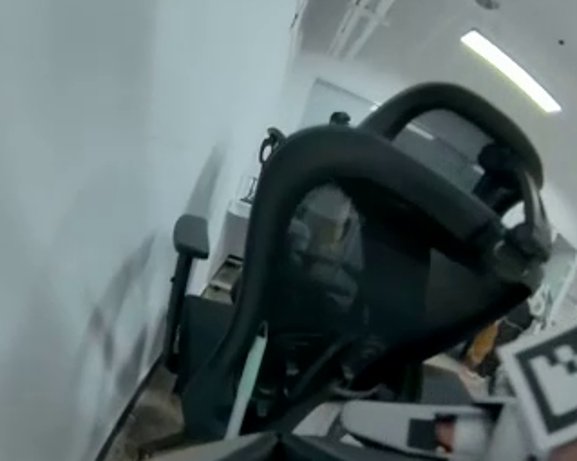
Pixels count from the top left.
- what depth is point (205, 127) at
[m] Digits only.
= 0.843
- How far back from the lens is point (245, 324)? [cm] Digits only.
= 35.2
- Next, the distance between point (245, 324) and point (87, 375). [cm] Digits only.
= 40.8
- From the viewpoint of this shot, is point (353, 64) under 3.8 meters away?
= yes
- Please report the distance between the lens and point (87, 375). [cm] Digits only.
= 42.9
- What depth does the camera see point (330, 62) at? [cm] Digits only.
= 302.9
